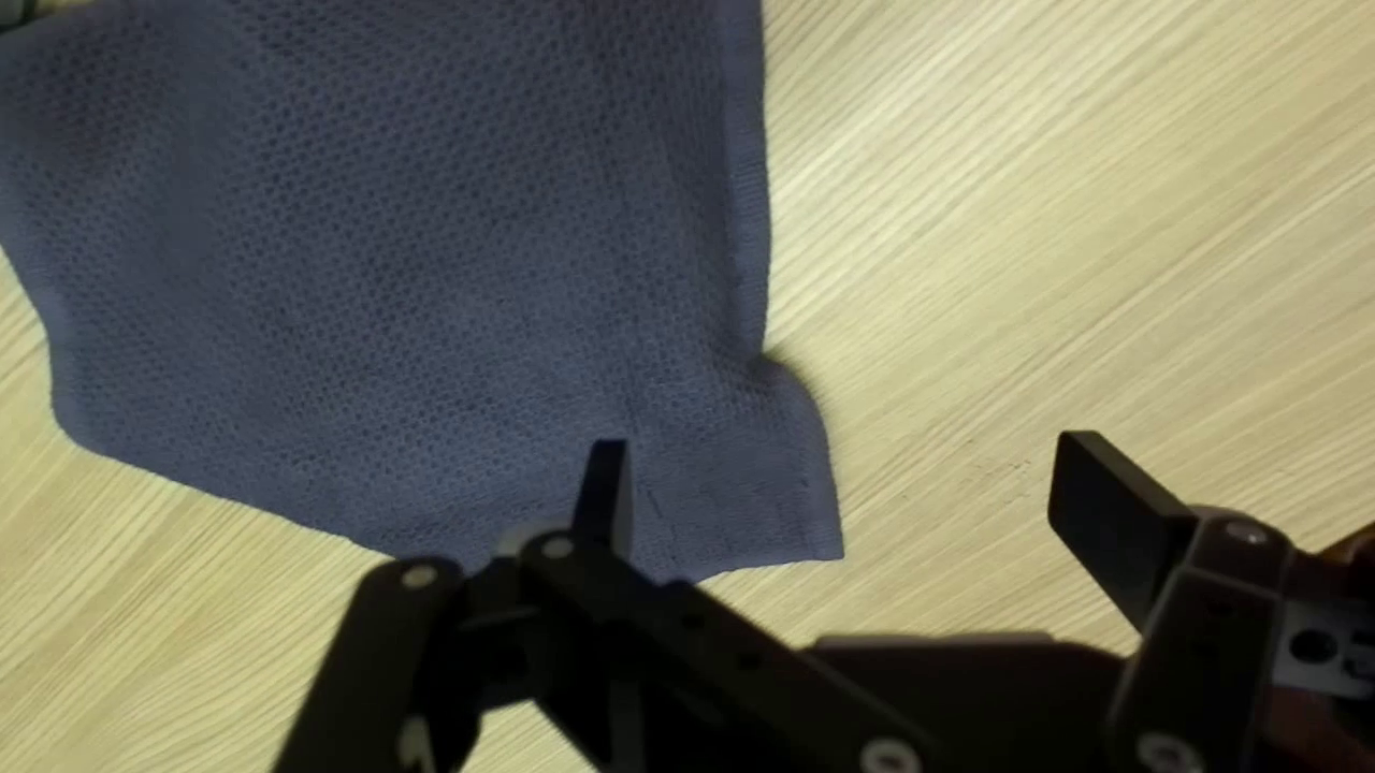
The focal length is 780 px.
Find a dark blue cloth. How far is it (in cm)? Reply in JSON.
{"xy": [384, 218], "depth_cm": 29.9}
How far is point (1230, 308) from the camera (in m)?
0.348
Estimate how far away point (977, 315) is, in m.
0.350
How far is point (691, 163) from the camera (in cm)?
30.0
